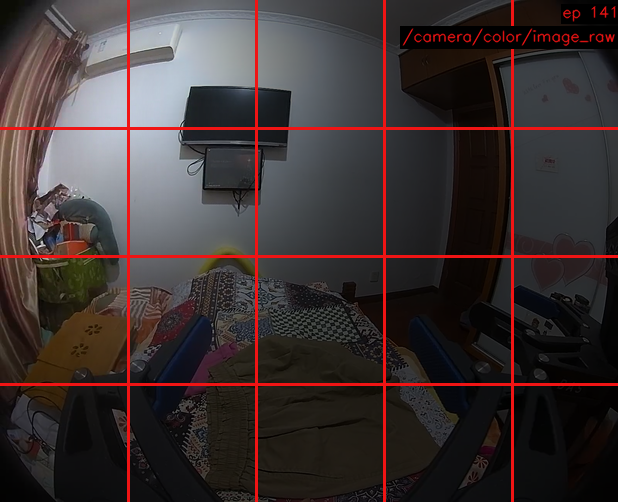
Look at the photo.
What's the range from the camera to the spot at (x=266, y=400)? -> Around 0.36 metres
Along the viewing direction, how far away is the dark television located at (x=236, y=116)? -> Around 1.35 metres
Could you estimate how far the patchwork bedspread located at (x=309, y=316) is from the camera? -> Around 0.77 metres
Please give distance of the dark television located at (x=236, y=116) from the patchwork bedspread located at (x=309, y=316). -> Around 1.34 metres
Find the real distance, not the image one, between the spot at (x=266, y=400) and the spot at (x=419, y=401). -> Around 0.32 metres
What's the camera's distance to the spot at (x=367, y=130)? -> Around 1.72 metres
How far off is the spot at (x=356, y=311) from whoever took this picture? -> Around 0.79 metres
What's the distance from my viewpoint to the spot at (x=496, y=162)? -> Around 1.48 metres
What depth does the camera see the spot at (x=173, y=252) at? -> Around 1.48 metres
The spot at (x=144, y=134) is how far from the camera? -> Around 1.22 metres
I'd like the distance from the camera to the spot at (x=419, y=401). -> Around 0.39 metres
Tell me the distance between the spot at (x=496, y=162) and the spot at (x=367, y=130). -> Around 1.18 metres
